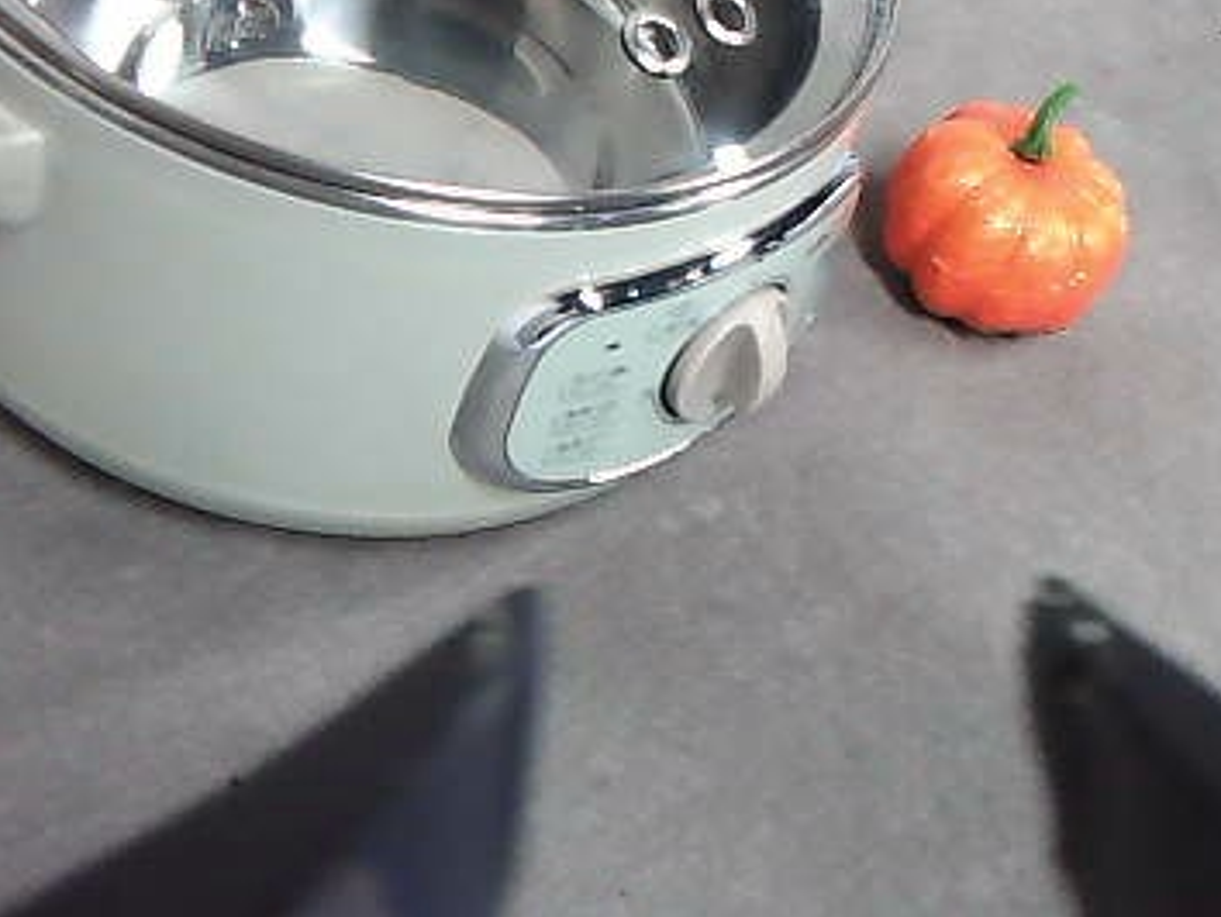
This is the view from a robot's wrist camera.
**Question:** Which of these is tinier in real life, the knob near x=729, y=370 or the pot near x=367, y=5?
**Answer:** the knob

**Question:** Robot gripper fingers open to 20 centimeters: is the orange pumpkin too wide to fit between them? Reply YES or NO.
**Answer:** NO

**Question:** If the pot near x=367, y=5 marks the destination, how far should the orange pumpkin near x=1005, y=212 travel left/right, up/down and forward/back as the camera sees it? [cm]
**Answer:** 20.1 centimeters left, 6.4 centimeters up and 1.4 centimeters back

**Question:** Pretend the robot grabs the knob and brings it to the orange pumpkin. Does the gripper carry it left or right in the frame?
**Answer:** right

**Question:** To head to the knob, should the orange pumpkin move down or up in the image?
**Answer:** down

